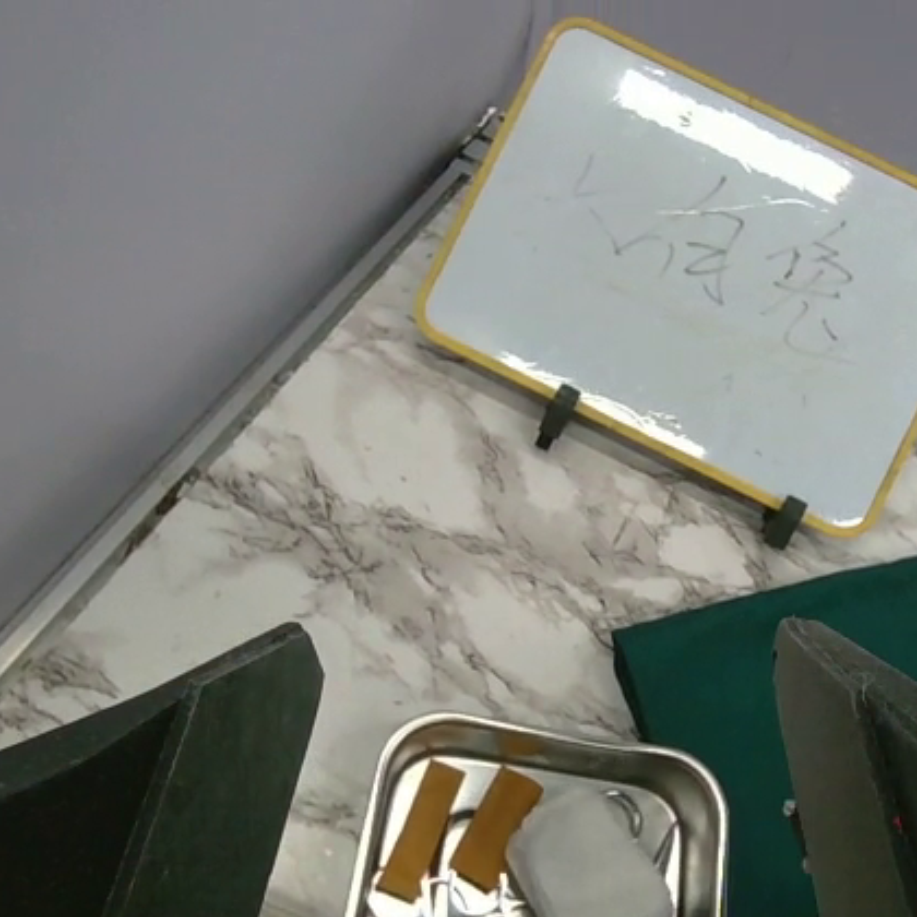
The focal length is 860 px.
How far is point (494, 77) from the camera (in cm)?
62.2
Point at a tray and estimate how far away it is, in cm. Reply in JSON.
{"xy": [677, 795], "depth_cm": 41.8}
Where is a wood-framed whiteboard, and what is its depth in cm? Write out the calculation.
Position in the image: (756, 295)
Edges: (631, 438), (788, 116)
Size in pixels = √((788 - 631)² + (438 - 116)²) = 358 px
Physical size ≈ 21.2 cm
Distance from the camera = focal length · physical size / size in pixels = 860 · 21.2 / 358 = 50.9 cm
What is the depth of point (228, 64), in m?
0.367
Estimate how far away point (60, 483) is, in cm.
40.6
